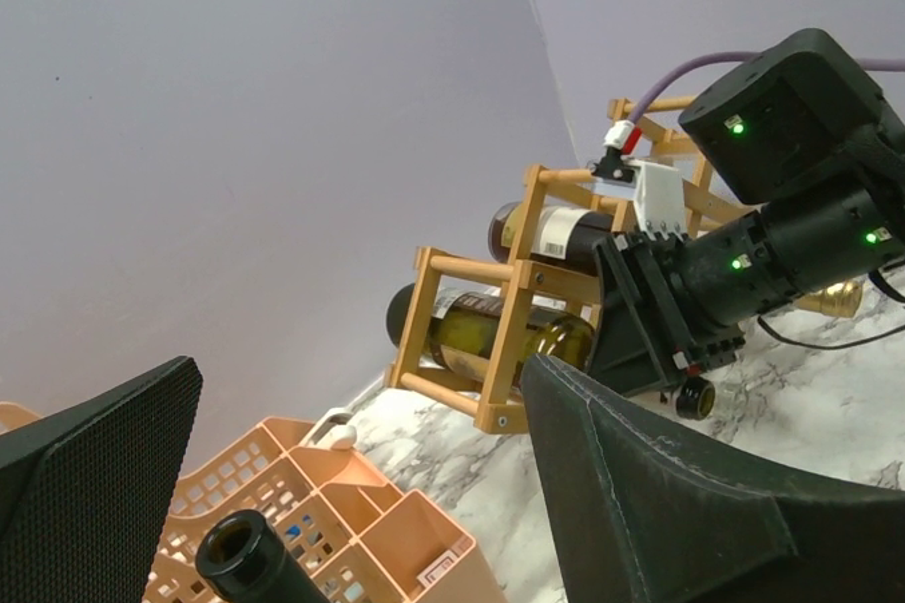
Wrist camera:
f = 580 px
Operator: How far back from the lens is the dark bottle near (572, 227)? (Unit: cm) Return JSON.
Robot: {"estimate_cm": 55.1}
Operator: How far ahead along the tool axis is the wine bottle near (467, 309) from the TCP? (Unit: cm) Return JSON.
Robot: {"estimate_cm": 22.7}
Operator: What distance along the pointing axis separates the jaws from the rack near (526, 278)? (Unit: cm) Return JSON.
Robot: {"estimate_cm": 18.7}
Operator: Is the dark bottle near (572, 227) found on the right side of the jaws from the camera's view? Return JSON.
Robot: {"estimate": true}
